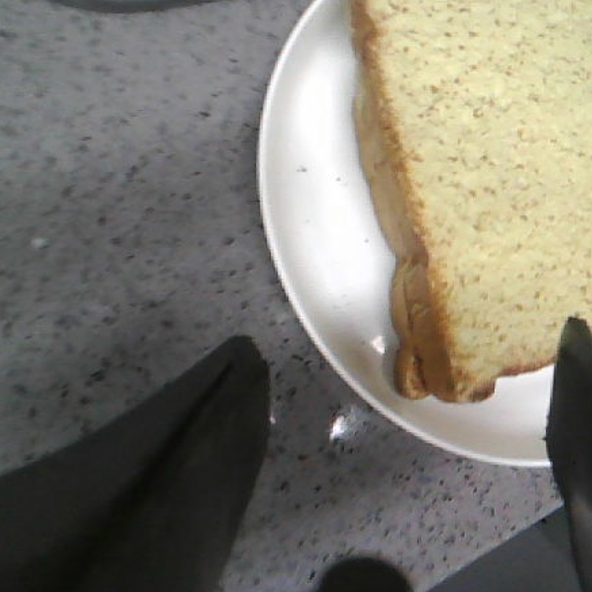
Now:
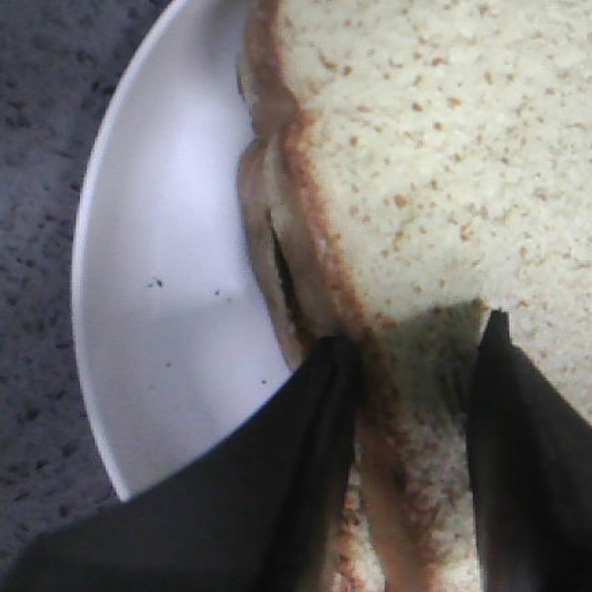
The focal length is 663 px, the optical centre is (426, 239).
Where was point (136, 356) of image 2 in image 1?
[291, 206]
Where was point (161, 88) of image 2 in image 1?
[315, 46]
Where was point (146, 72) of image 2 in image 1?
[309, 33]
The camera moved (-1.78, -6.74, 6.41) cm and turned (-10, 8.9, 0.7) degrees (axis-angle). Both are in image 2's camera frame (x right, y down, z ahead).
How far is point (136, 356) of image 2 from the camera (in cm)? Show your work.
In image 1: (291, 206)
Lens distortion: small
Without the rotation = (291, 206) rotated by (10, -8.9, -0.7) degrees = (173, 86)
Disparity in y = 86 - 356 = -270 px
Pixels from centre = 86 - 239 = -153 px
Depth = (focal length · move down - pixels from centre · move ahead) / disparity = (663 · (-6.74) - (-153) · 6.41) / (-270) = (-4468.62 - (-980.73)) / (-270) = -3487.89 / (-270) = 12.9 cm
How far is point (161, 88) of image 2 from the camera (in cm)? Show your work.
In image 1: (315, 46)
Lens distortion: small
Without the rotation = (315, 46) rotated by (10, -8.9, -0.7) degrees = (189, -97)
Disparity in y = -97 - 88 = -185 px
Pixels from centre = -97 - 239 = -336 px
Depth = (focal length · move down - pixels from centre · move ahead) / disparity = (663 · (-6.74) - (-336) · 6.41) / (-185) = (-4468.62 - (-2153.76)) / (-185) = -2314.86 / (-185) = 12.5 cm
